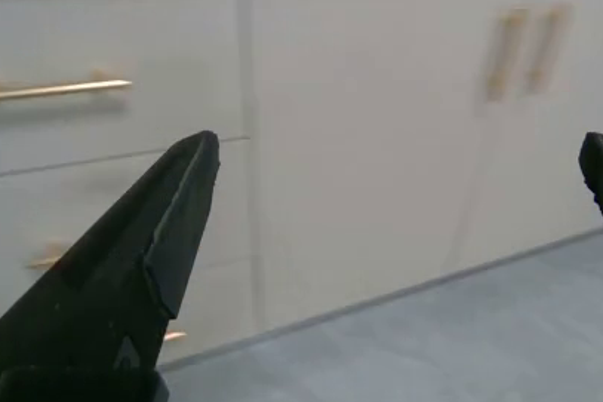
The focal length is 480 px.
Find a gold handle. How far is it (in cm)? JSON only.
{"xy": [557, 17], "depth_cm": 72.4}
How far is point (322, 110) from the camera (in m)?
0.65
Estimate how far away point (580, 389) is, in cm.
101.4
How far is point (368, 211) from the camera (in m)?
0.83
